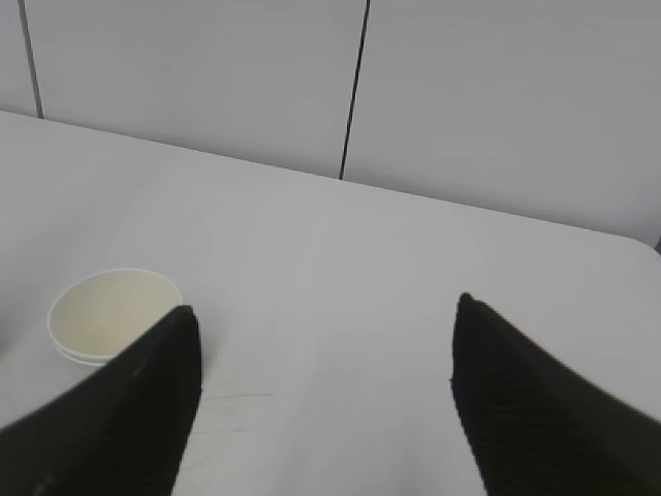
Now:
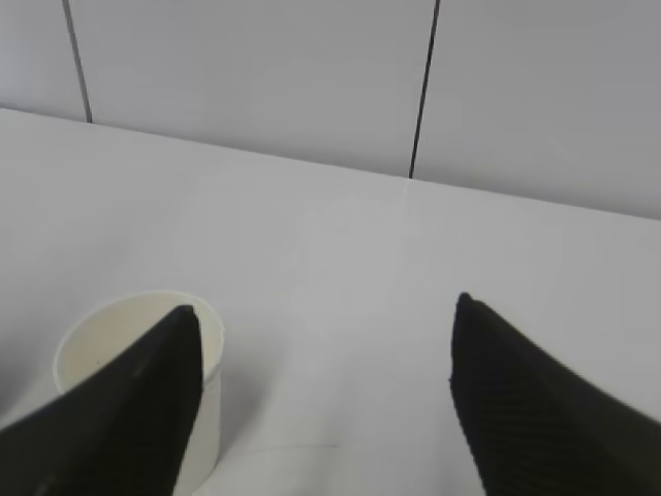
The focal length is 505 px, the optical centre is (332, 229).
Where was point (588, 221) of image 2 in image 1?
[484, 218]
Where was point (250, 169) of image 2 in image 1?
[197, 166]
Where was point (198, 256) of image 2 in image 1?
[152, 243]
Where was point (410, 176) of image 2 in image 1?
[340, 177]
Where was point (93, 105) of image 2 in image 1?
[44, 100]
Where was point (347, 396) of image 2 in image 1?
[281, 356]
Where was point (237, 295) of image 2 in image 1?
[187, 276]
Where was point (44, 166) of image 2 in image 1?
[0, 158]
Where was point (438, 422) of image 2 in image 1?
[352, 373]
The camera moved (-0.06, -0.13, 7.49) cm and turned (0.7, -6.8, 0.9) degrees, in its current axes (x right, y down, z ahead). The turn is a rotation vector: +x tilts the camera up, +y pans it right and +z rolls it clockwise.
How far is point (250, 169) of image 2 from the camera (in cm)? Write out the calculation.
Match in image 1: (197, 166)
Lens distortion: small
Without the rotation = (197, 166) rotated by (-0.7, 6.8, -0.9) degrees = (259, 175)
Disparity in x = 259 - 250 = 9 px, too small to triangulate
Depth: about 54.3 cm
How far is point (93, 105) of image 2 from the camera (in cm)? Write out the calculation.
Match in image 1: (44, 100)
Lens distortion: small
Without the rotation = (44, 100) rotated by (-0.7, 6.8, -0.9) degrees = (118, 118)
Disparity in x = 118 - 93 = 25 px
Pixels from centre = 118 - 332 = -214 px
Depth = (focal length * move right - pixels from centre * move ahead) / disparity = (505 * (-0.06) - (-214) * 7.49) / 25 = (-30.3 - (-1602.86)) / 25 = 1572.56 / 25 = 62.9 cm
